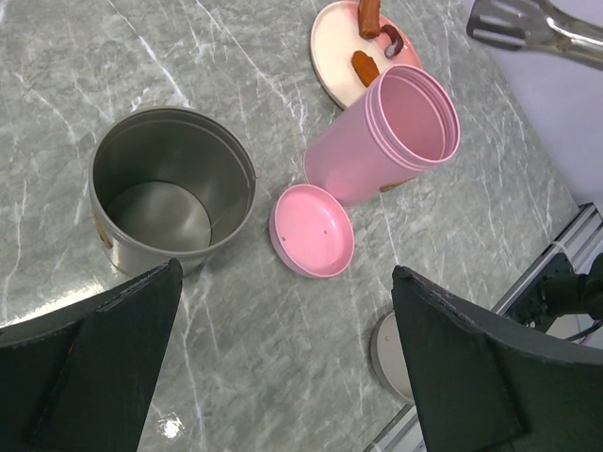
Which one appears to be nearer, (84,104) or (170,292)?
(170,292)

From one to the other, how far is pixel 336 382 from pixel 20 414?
393 millimetres

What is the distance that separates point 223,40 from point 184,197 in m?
0.22

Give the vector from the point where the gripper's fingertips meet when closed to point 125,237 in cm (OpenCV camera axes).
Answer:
(-9.8, -1.2, 6.9)

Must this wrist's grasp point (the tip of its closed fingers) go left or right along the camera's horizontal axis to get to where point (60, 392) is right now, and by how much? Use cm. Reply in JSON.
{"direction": "left", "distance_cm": 4.4}

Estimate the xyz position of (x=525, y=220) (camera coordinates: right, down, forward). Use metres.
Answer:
(0.399, -0.013, 0.649)

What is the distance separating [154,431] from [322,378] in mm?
179

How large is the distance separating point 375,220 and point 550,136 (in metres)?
0.50

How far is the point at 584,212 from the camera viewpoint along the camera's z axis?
743 mm

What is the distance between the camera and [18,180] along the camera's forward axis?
0.33 meters

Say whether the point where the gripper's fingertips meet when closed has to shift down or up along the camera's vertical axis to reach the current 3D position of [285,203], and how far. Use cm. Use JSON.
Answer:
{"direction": "up", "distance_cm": 4.7}

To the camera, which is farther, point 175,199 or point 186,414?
point 175,199

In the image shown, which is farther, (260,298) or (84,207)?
(260,298)

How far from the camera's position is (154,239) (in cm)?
37.1

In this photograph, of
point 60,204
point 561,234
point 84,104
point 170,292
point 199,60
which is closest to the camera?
point 170,292

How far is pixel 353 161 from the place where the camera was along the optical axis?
1.283 feet

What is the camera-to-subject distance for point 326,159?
42.8 centimetres

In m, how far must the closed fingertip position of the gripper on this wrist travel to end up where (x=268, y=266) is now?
0.27

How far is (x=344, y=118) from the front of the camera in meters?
0.39

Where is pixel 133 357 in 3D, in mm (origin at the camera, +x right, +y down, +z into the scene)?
(-50, 38, 109)

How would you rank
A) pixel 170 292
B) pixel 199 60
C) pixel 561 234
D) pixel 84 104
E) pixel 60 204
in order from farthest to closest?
pixel 561 234 → pixel 199 60 → pixel 84 104 → pixel 60 204 → pixel 170 292

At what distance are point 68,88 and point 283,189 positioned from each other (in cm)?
24.8

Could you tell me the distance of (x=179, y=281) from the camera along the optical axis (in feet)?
0.50

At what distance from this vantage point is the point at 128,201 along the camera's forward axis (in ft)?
1.19

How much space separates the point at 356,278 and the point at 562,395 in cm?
41.6

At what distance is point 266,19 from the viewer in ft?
1.65

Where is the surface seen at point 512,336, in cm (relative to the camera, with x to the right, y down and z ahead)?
(4.5, 2.3, 7.8)
